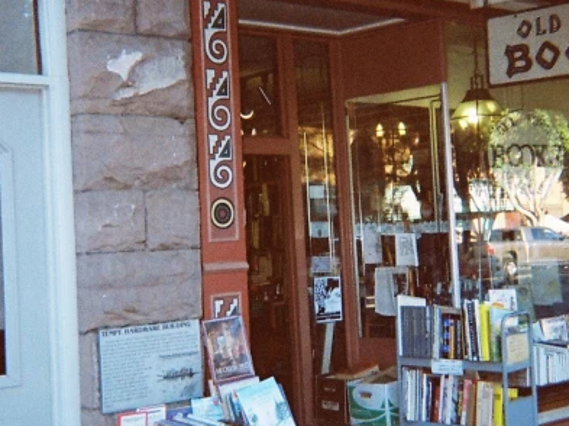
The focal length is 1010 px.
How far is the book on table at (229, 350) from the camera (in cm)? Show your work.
Edges: (221, 317), (234, 381)
Real span ≈ 32.9 cm
Apparent span = √((234 - 221)² + (381 - 317)²) = 65 px
Distance from the camera = focal length · real span / apparent span = 1010 · 32.9 / 65 = 511.2 cm
